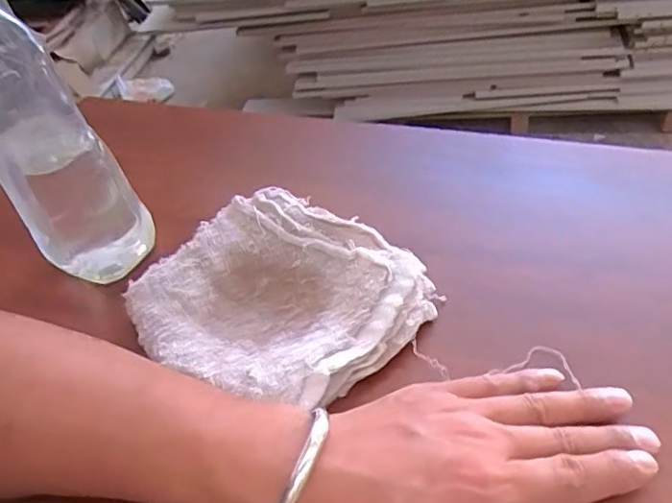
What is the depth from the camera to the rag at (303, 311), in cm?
36.9
